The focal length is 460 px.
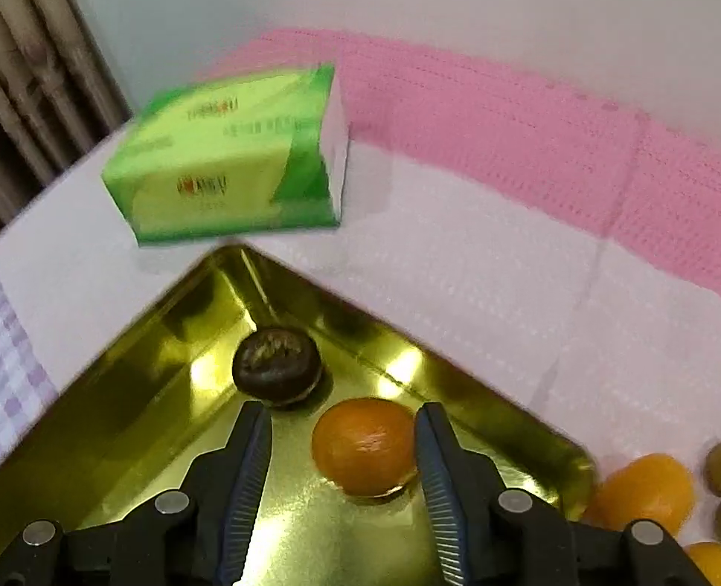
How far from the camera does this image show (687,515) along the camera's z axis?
0.379 ft

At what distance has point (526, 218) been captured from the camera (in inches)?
9.40

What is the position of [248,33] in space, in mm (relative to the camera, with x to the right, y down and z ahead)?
(-141, -338, 512)

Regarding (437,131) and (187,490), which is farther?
(437,131)

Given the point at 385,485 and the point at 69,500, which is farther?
the point at 69,500

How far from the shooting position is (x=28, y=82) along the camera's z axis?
736 mm

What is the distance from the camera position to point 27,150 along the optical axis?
79.2cm

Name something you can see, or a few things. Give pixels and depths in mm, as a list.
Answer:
- green tissue pack (226, 158): 215 mm
- gold metal tray (107, 462): 183 mm
- dark brown fruit (276, 367): 181 mm
- orange (364, 445): 148 mm

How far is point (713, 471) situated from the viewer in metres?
0.139

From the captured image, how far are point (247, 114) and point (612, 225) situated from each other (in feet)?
0.684

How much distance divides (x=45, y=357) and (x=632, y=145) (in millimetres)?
406

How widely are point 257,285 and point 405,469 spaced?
0.105m

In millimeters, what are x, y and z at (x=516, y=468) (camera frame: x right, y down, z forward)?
(60, 66, 157)

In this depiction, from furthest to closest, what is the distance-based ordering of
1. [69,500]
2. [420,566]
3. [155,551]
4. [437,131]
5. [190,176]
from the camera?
1. [437,131]
2. [190,176]
3. [69,500]
4. [420,566]
5. [155,551]

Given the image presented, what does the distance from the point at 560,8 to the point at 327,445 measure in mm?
331

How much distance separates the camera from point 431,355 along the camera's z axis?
14.4 centimetres

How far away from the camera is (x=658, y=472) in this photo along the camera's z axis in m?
0.126

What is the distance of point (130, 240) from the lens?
27.6 cm
